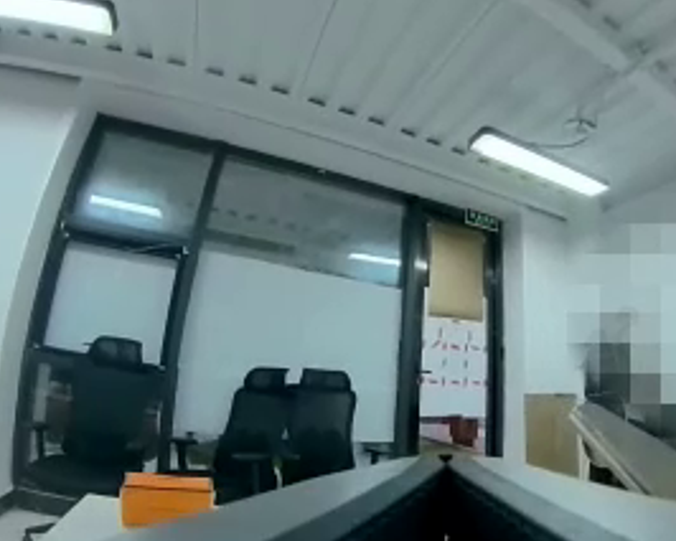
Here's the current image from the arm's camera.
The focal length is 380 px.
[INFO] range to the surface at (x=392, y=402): 9.1 ft
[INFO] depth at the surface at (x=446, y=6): 5.5 ft
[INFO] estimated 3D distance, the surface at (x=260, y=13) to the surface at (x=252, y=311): 6.0 ft
